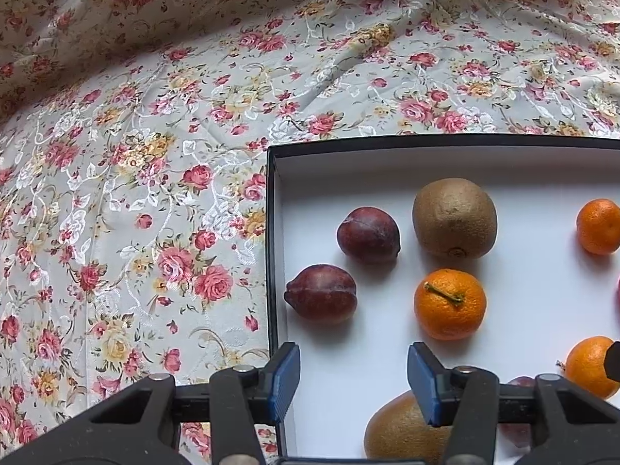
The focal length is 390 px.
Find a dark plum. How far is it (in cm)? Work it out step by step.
Position in the image: (320, 294)
Endpoints: (284, 293), (355, 293)
Size in pixels = 355 − 284 = 71 px
True size ≈ 4.2 cm
Distance from the camera = focal length × true size ÷ size in pixels = 390 × 4.2 ÷ 71 = 23.1 cm
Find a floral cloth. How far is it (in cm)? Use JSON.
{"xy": [102, 185], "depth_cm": 27.9}
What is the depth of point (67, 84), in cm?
34.5
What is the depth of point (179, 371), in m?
0.222
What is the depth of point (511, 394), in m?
0.093
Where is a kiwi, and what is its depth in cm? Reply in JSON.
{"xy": [455, 214], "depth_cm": 21.7}
